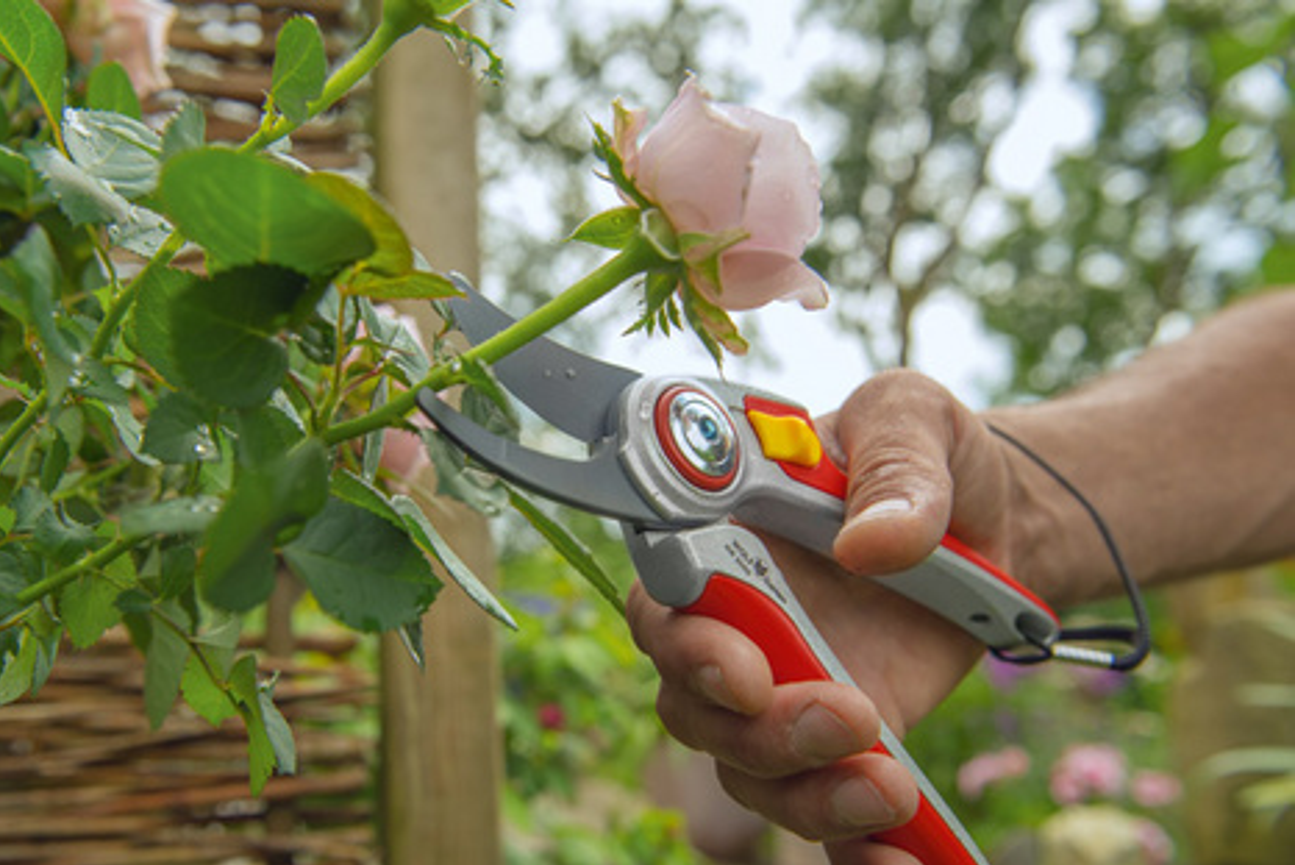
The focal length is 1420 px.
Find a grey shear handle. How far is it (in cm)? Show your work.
Location: (918, 582)
Edges: (748, 499), (1054, 635)
Apparent size = √((1054 - 748)² + (635 - 499)²) = 335 px
True size ≈ 9.9 cm
Depth = focal length × true size / apparent size = 1420 × 9.9 / 335 = 42.0 cm
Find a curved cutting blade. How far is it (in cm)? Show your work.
Location: (546, 468)
Edges: (421, 407), (662, 518)
Apparent size = √((662 - 421)² + (518 - 407)²) = 265 px
True size ≈ 6.0 cm
Depth = focal length × true size / apparent size = 1420 × 6.0 / 265 = 32.2 cm
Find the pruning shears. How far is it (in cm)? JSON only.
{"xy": [721, 554], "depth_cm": 35.4}
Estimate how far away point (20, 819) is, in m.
0.494
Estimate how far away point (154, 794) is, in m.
0.508
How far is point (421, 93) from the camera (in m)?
0.549
